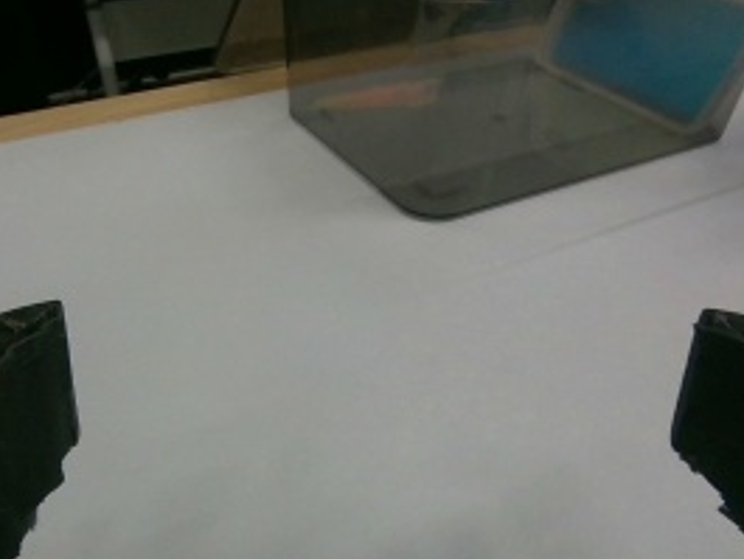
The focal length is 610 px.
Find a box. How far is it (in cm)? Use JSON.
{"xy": [489, 85], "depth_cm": 25.9}
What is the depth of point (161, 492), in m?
0.183
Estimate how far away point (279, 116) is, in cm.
39.6
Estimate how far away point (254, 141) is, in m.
0.368
